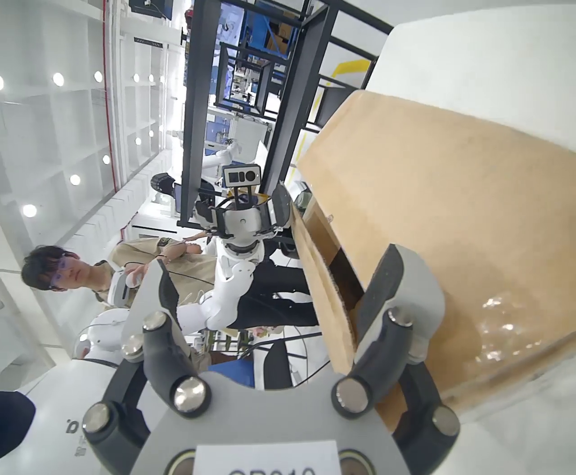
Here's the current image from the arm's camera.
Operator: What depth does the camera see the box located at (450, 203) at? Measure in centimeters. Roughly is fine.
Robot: That's 13 centimeters.
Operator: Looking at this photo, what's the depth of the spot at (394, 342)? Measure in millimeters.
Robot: I'd estimate 66 millimeters.
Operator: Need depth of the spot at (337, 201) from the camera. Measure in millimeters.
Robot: It's about 231 millimeters away.
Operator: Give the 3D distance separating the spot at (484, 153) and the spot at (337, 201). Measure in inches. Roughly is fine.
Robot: Roughly 5 inches.
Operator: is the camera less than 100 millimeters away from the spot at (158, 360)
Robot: Yes.
